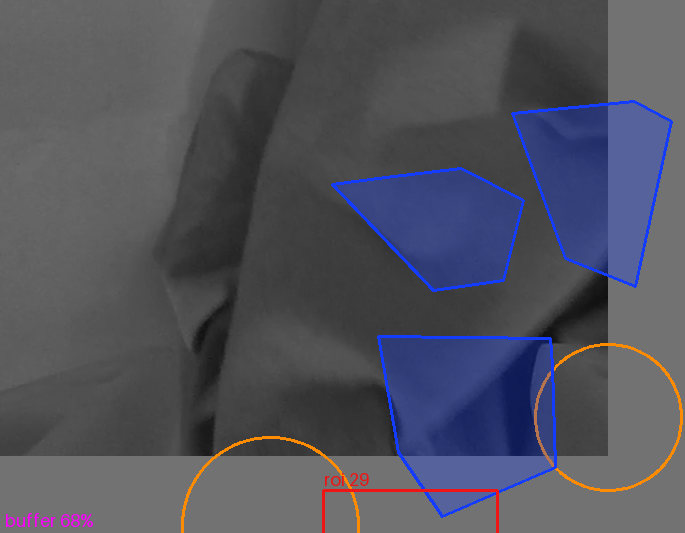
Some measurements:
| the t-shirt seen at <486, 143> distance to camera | 0.124 m |
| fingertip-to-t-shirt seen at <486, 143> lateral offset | right by 0.030 m |
